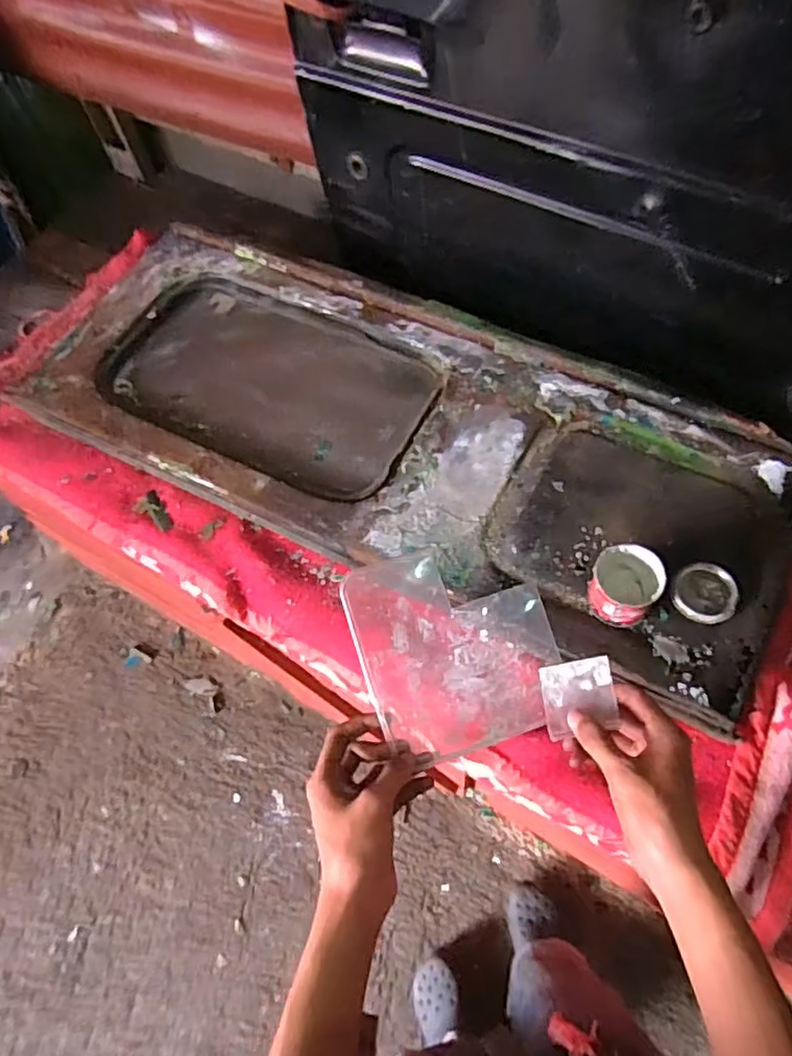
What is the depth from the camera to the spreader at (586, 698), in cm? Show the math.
Opposite edges: (551, 665), (567, 740)
Actual size across the line of sight ≈ 5.9 cm
Size in pixels = √((567 − 551)² + (740 − 665)²) = 77 px
Focal length ≈ 650 px
Depth = focal length × actual size ÷ size in pixels = 650 × 5.9 ÷ 77 = 49.8 cm
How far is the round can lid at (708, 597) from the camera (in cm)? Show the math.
Opposite edges: (670, 593), (739, 593)
Actual size across the line of sight ≈ 7.8 cm
Size in pixels = 739 − 670 = 69 px
Depth = focal length × actual size ÷ size in pixels = 650 × 7.8 ÷ 69 = 73.5 cm
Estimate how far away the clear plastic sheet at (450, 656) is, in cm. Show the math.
Opposite edges: (424, 551), (490, 746)
Actual size across the line of sight ≈ 16.8 cm
Size in pixels = √((490 − 424)² + (746 − 551)²) = 206 px
Depth = focal length × actual size ÷ size in pixels = 650 × 16.8 ÷ 206 = 53.0 cm
